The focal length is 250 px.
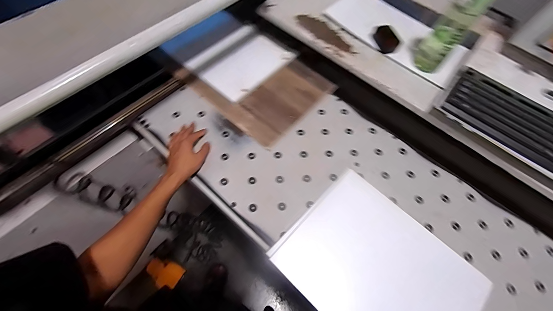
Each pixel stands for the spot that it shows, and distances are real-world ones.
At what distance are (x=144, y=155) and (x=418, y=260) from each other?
0.798 m

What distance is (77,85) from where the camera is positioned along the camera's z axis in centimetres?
43.9

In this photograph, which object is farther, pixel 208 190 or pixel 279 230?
pixel 208 190

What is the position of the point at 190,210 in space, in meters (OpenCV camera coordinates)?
(-0.460, 0.292, 1.333)

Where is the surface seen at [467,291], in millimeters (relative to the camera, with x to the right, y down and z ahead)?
(396, 283, 519)

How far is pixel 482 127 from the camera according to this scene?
0.565 m

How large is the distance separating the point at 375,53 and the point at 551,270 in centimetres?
66.8

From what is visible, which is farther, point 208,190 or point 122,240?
point 208,190

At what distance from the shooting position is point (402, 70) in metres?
0.675

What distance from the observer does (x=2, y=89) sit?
1.459 feet

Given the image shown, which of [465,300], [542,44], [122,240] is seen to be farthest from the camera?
[542,44]

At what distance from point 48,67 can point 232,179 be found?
16.72 inches

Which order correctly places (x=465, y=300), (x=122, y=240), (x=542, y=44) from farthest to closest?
(x=542, y=44), (x=465, y=300), (x=122, y=240)

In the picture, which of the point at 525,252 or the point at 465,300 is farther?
the point at 525,252

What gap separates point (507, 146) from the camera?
56.5 centimetres

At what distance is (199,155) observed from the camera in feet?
2.083

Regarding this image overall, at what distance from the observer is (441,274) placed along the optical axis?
53.8cm

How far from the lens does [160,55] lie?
747mm

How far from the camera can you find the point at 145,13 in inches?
21.06

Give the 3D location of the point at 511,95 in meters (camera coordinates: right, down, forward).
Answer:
(0.540, -0.138, 0.576)

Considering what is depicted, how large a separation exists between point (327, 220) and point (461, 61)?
1.786 feet

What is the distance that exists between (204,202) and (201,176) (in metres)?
0.845

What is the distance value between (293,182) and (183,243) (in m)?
1.010
